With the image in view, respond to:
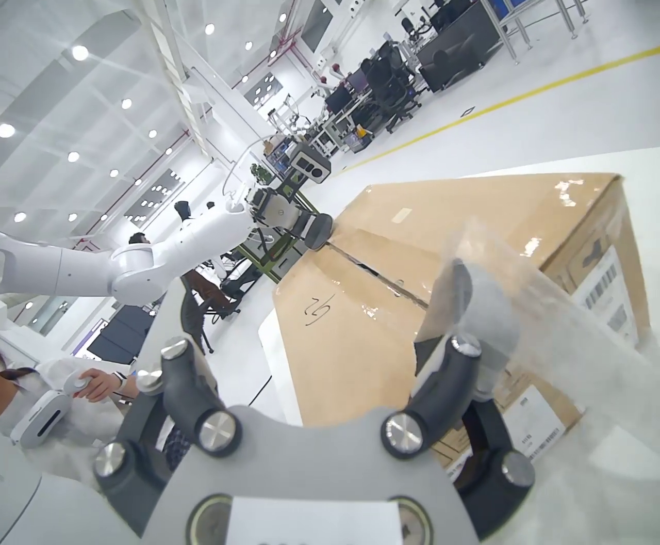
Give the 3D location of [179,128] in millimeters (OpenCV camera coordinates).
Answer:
(-3272, -3144, 5586)

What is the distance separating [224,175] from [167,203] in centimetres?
137.7

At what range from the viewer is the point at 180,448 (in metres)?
0.714

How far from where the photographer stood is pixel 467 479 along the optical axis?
0.201 feet

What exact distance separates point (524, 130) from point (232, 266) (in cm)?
328.7

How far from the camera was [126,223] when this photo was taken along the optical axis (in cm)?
537.2

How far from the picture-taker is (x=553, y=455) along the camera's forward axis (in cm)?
17.2

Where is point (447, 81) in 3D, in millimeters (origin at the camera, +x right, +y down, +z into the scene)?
(1779, -2530, 3246)

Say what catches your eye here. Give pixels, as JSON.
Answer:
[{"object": "printed label", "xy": [609, 293]}]

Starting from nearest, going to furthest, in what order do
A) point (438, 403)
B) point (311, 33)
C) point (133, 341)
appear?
point (438, 403)
point (133, 341)
point (311, 33)

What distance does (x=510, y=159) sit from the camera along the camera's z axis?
1434 millimetres

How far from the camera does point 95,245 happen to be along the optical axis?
527.5 centimetres

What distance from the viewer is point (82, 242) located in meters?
5.207

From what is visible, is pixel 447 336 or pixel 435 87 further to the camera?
pixel 435 87

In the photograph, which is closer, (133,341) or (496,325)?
(496,325)

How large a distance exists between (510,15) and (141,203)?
6820 millimetres

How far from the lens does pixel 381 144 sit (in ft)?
12.253

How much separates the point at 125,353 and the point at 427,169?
17.128 feet
